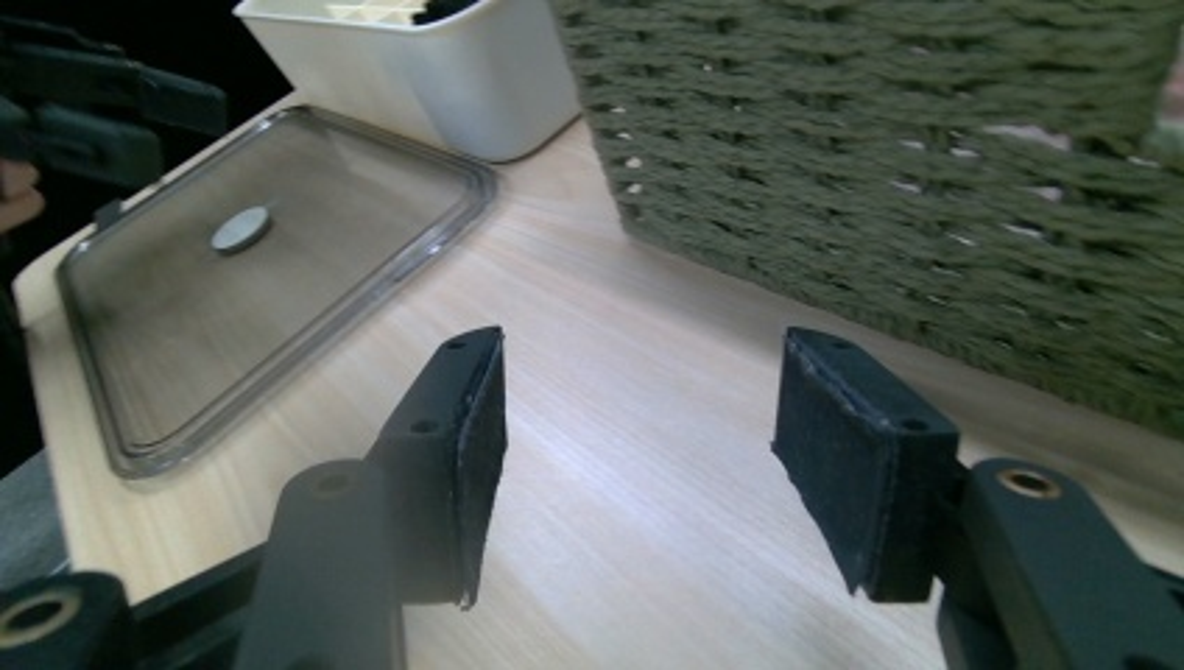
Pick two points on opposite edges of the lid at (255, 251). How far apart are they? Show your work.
True span ~ 20.4 cm
Opposite edges: (91, 388), (394, 137)
Apparent span = sqrt((394 - 91)**2 + (388 - 137)**2) = 393 px
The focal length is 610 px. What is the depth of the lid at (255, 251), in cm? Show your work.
Distance from the camera = focal length * true span / apparent span = 610 * 20.4 / 393 = 31.7 cm
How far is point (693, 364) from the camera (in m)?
0.192
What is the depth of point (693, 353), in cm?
19.4
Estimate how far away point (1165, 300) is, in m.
0.117
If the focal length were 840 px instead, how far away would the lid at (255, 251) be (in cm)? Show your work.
Distance from the camera = focal length * true span / apparent span = 840 * 20.4 / 393 = 43.6 cm
